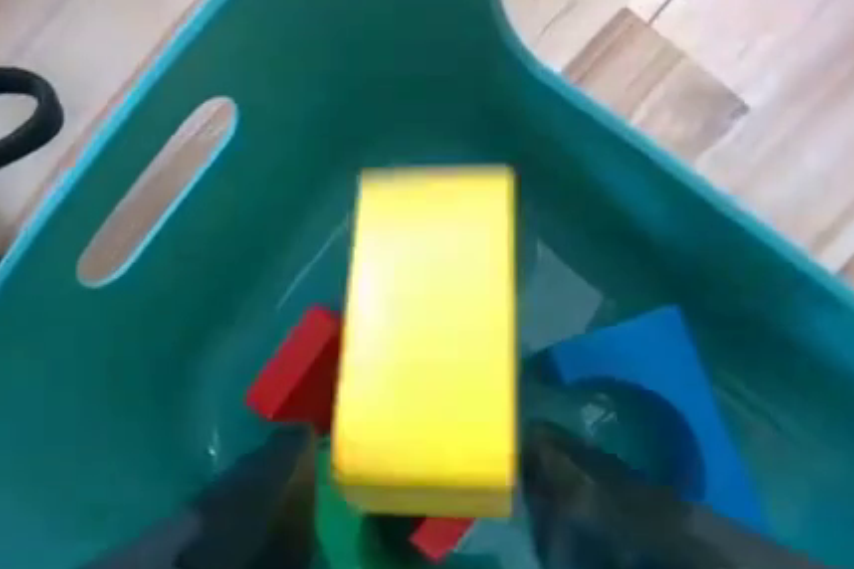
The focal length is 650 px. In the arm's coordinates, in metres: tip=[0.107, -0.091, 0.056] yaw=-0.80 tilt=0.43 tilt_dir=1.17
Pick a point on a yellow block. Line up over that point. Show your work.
Yellow block: at (427, 335)
Spot straight below the gripper: (426, 452)
Offset right in the image ~ 0.000 m
Offset up in the image ~ 0.020 m
Image right, in the arm's axes = (cos(yaw), sin(yaw)) = (cos(-0.80), sin(-0.80)) = (0.697, -0.717)
Image up, in the arm's axes = (-sin(yaw), cos(yaw)) = (0.717, 0.697)
Move = offset right * image right + offset up * image up = 0.000 * (0.697, -0.717) + 0.020 * (0.717, 0.697) = (0.014, 0.014) m
Goal = tip + move = (0.107, -0.091) + (0.014, 0.014) = (0.121, -0.077) m
Length of the move = sqrt(0.014**2 + 0.014**2) = 0.01980 m
Lined up to begin with (within 0.02 m)? 0.01980 < 0.02, so yes
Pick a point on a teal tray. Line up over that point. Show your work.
Teal tray: at (661, 235)
Spot straight below the gripper: (426, 452)
Offset right in the image ~ 0.050 m
Offset up in the image ~ 0.044 m
Image right, in the arm's axes = (cos(yaw), sin(yaw)) = (cos(-0.80), sin(-0.80)) = (0.697, -0.717)
Image up, in the arm's axes = (-sin(yaw), cos(yaw)) = (0.717, 0.697)
Move = offset right * image right + offset up * image up = 0.050 * (0.697, -0.717) + 0.044 * (0.717, 0.697) = (0.066, -0.005) m
Goal = tip + move = (0.107, -0.091) + (0.066, -0.005) = (0.173, -0.096) m
Length of the move = sqrt(0.066**2 + (-0.005)**2) = 0.066 m
Lined up to begin with (within 0.02 m)? 0.066 >= 0.02, so no
